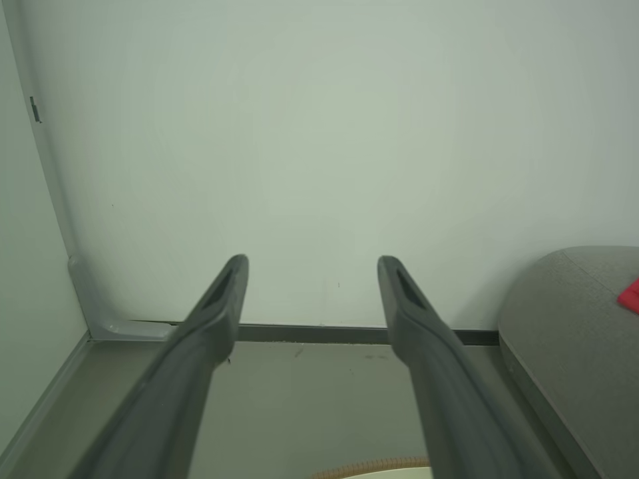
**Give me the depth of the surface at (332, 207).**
61.4 centimetres

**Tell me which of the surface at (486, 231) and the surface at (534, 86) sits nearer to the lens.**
the surface at (534, 86)

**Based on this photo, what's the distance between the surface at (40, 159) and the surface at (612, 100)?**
95.6 centimetres

